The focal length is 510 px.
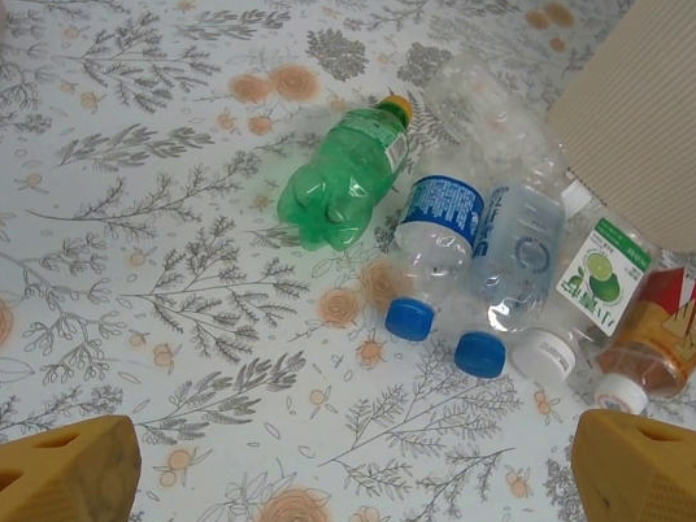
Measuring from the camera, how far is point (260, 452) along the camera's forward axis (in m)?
0.311

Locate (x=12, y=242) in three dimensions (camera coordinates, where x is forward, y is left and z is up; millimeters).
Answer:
(320, 213, 12)

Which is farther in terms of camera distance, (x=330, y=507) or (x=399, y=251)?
(x=399, y=251)

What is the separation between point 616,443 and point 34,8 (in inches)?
19.08

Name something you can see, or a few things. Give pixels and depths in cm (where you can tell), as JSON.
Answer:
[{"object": "amber bottle", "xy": [669, 333], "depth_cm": 36.3}, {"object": "crumpled clear bottle", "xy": [487, 112]}, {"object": "lime-label bottle", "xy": [591, 287], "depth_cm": 38.0}, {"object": "green bottle", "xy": [348, 177], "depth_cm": 32.9}]

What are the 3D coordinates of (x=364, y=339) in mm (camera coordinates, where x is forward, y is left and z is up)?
(359, -11, -55)

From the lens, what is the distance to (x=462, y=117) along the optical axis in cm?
45.9

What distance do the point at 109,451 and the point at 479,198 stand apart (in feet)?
1.070

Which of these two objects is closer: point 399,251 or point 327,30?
point 399,251

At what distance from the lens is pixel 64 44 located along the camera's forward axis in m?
0.389

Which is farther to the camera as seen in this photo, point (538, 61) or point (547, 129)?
point (538, 61)

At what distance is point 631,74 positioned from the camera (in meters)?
0.379

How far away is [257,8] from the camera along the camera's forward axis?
461 millimetres

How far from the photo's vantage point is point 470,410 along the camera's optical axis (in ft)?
1.179

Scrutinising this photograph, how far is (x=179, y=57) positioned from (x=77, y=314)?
0.226m

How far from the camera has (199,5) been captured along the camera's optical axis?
1.452 feet

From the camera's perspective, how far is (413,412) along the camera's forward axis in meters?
0.348

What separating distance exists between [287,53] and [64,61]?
0.587ft
